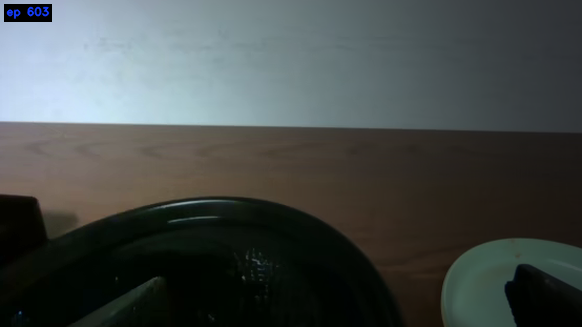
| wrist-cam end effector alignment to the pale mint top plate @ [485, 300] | 13.2 cm right, then 14.9 cm down |
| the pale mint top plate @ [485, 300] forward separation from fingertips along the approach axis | 15.0 cm |
